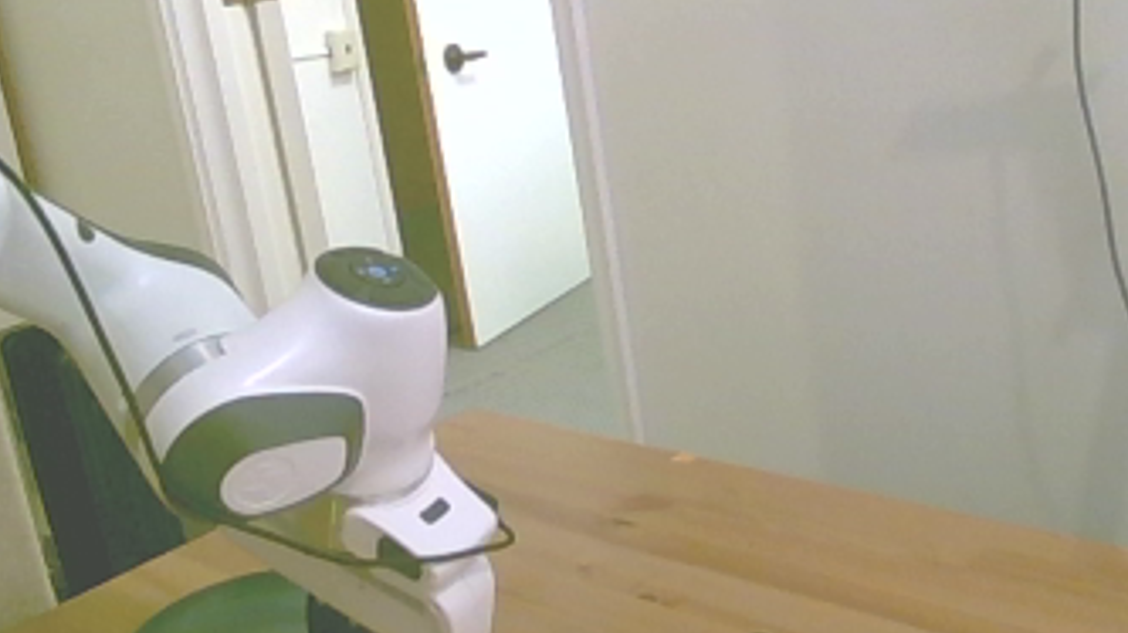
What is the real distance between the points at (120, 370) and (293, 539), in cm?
18.7
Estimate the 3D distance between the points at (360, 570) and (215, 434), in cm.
19.3
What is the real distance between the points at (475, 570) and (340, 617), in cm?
12.7
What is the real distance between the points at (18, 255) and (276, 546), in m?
0.274
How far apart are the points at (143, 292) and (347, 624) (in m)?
0.266
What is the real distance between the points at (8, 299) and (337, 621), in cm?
31.0
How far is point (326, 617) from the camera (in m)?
0.867
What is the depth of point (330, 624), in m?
0.868
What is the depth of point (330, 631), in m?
0.871
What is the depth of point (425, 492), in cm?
79.5
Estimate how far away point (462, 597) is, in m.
0.788
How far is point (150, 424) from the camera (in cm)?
67.9
